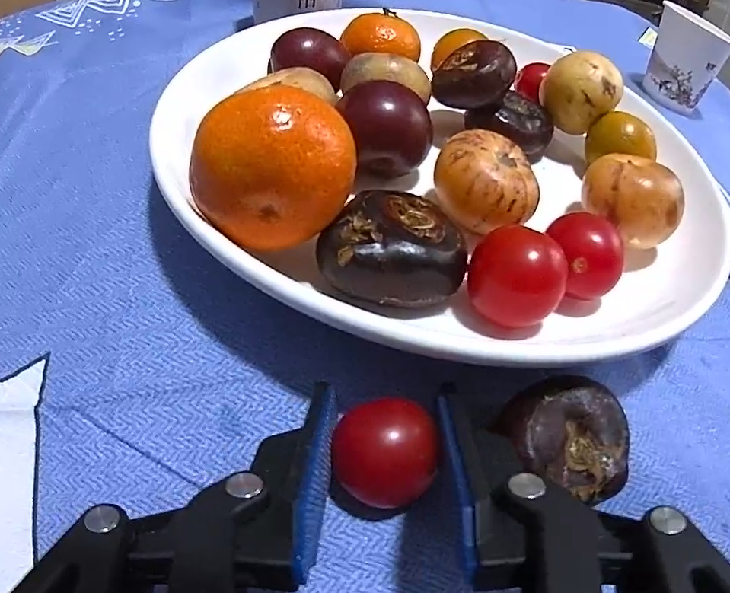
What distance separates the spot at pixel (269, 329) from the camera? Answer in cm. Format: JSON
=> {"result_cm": 14.7}
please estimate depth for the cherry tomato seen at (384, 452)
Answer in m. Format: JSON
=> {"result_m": 0.103}
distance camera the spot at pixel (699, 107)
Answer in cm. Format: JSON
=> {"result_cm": 33.1}
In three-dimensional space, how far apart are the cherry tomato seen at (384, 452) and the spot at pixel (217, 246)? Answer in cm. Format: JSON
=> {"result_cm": 6.6}
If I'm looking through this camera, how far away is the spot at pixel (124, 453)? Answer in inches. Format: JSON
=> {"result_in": 4.6}
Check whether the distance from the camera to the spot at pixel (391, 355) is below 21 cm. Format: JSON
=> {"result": true}
